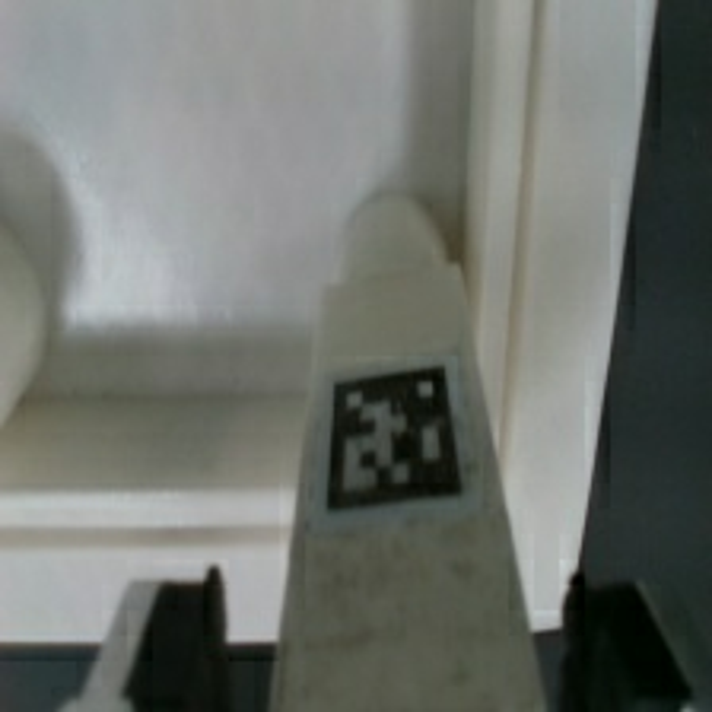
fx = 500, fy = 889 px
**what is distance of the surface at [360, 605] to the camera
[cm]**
Around 6.4 cm

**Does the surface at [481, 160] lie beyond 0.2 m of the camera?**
Nope

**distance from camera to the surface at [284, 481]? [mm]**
Around 125 mm

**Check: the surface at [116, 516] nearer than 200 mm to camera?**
Yep

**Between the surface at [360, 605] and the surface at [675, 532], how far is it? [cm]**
Around 14.0 cm

